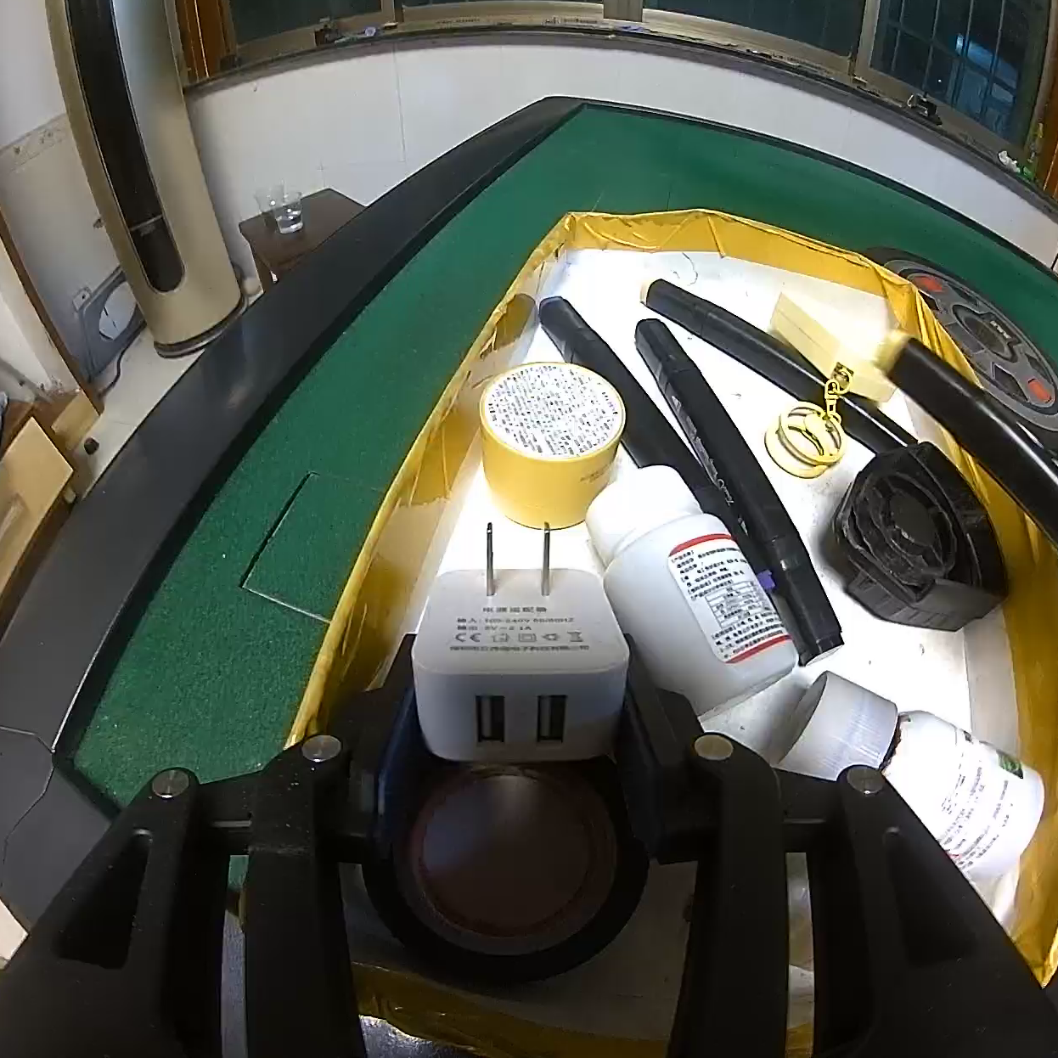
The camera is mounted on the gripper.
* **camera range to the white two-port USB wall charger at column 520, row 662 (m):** 0.092
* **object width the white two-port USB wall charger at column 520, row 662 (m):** 0.040
